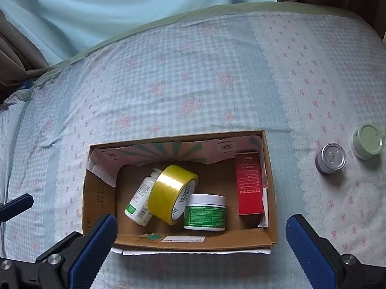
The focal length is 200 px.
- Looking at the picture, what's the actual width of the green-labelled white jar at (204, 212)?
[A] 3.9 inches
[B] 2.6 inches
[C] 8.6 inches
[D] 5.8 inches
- [B] 2.6 inches
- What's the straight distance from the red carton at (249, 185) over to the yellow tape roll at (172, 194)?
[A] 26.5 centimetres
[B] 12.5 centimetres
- [B] 12.5 centimetres
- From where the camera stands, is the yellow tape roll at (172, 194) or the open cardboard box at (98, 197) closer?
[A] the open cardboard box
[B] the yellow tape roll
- [B] the yellow tape roll
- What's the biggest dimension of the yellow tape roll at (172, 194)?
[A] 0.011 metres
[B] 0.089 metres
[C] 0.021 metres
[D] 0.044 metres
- [B] 0.089 metres
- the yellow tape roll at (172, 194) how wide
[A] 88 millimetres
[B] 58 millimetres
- [B] 58 millimetres
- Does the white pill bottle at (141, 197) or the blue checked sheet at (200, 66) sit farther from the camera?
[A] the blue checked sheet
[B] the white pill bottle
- [A] the blue checked sheet
